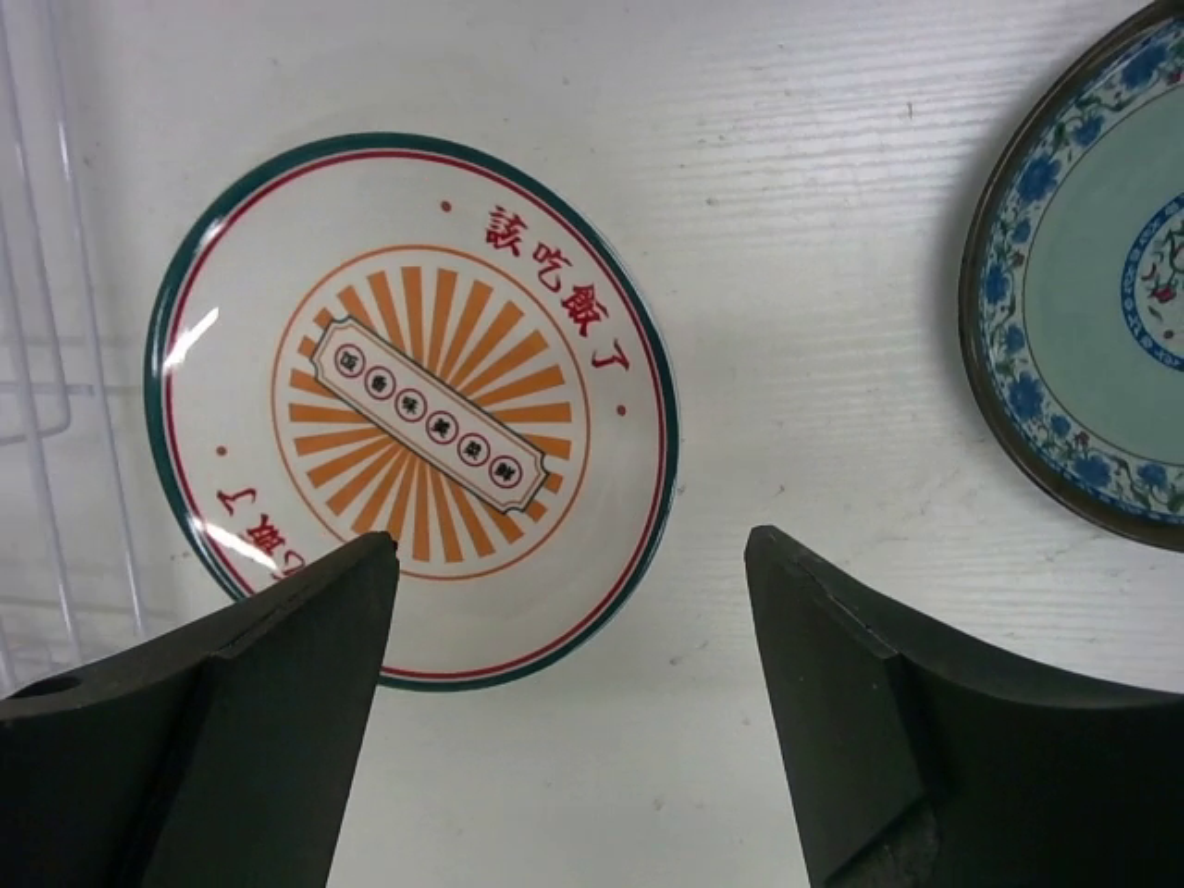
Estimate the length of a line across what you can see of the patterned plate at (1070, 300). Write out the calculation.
Real span ≈ 11.4 cm
Edge pixels: (1072, 69), (1072, 507)
Span in pixels = 507 - 69 = 438 px
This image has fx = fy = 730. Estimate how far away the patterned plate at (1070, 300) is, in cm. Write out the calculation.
Distance from the camera = focal length · real span / span in pixels = 730 · 11.4 / 438 = 19.0 cm
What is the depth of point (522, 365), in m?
0.232
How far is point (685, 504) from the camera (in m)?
0.242
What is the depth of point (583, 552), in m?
0.242
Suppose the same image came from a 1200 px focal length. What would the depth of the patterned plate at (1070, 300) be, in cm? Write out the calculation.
Distance from the camera = focal length · real span / span in pixels = 1200 · 11.4 / 438 = 31.2 cm
